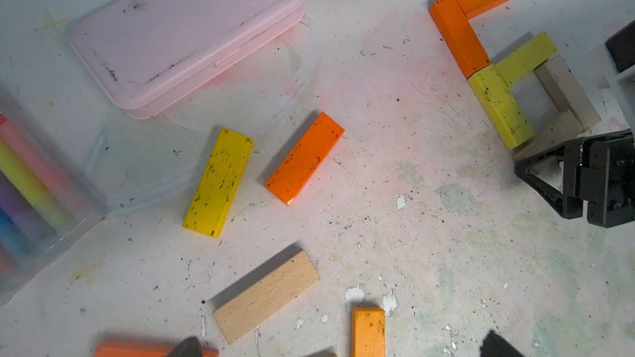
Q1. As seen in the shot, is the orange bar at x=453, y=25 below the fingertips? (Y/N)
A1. N

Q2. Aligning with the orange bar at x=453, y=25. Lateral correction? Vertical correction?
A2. right by 12.6 centimeters, then up by 8.6 centimeters

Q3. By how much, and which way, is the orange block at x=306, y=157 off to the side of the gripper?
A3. left by 3.3 centimeters

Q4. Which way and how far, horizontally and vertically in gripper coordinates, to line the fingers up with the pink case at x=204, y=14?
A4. left by 12.3 centimeters, then up by 9.5 centimeters

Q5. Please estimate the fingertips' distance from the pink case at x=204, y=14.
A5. 27.6 centimeters

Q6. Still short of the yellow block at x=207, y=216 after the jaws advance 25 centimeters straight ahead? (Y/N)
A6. N

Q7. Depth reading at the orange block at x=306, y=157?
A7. 26.8 centimeters

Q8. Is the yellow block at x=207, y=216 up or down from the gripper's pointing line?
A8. down

